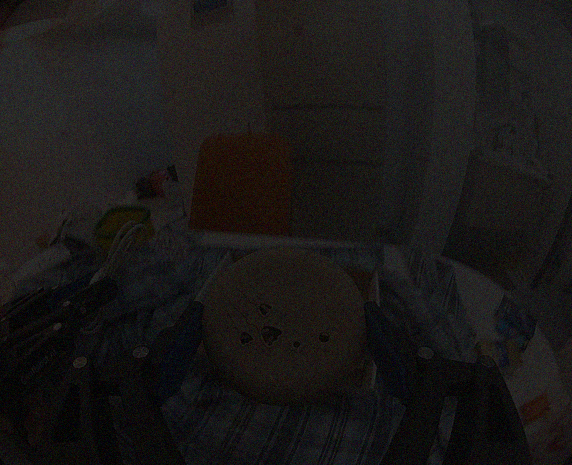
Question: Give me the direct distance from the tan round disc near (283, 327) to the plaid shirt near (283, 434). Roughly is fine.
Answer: 20 cm

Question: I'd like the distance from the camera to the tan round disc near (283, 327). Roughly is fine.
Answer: 10 cm

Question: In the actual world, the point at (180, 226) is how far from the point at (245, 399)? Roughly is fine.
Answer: 205 cm

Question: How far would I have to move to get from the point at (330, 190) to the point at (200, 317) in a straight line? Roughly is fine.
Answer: 103 cm

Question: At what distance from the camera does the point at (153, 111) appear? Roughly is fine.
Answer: 257 cm

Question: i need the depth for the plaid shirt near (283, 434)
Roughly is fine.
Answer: 18 cm

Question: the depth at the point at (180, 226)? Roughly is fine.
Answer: 203 cm

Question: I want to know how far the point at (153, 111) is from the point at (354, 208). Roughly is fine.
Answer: 304 cm

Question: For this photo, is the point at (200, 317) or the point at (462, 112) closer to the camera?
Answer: the point at (200, 317)

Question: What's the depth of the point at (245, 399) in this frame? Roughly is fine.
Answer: 22 cm

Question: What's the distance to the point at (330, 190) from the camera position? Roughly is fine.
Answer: 107 cm

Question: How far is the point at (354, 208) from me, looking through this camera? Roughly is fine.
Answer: 110 cm

